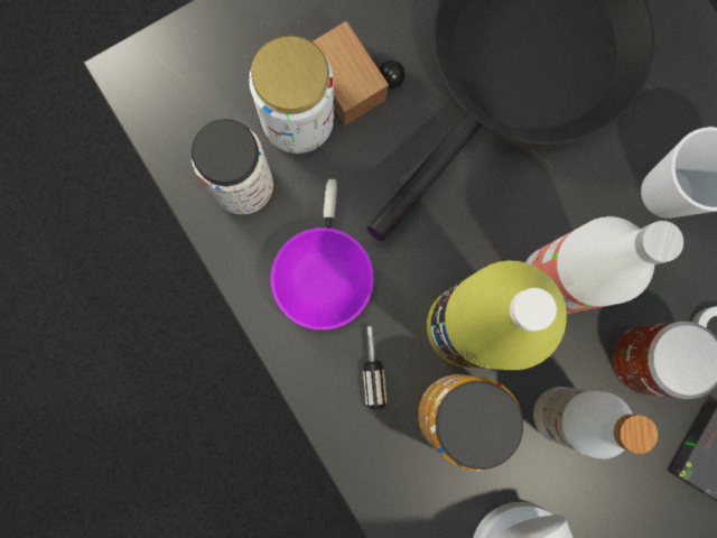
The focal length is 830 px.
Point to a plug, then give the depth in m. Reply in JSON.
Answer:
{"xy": [329, 201], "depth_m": 0.895}

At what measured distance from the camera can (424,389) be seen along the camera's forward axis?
2.912 feet

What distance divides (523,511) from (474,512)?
57mm

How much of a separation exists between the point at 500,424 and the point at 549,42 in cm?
44.4

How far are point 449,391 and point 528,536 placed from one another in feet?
0.502

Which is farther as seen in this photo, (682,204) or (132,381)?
(132,381)

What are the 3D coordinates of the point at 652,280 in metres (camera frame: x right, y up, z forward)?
(0.322, -0.013, 0.907)

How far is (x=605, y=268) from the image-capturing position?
679mm

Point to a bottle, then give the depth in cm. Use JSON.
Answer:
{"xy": [606, 260], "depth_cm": 67.5}

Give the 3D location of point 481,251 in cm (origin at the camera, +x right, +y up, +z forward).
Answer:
(13.4, 1.9, 90.5)

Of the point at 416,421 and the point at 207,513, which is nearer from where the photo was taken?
the point at 416,421

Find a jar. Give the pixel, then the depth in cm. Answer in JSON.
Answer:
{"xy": [232, 166], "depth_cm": 75.5}

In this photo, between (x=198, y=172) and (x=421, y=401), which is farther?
(x=421, y=401)

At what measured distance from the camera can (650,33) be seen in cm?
89.1

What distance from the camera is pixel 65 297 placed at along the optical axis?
1759 millimetres

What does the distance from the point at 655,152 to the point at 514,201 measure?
0.169m

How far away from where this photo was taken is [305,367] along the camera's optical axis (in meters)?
0.887

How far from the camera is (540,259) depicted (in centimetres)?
82.5

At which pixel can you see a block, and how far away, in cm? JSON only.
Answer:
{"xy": [352, 74], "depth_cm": 86.9}

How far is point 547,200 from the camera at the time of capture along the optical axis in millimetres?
913

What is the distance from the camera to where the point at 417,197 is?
849mm
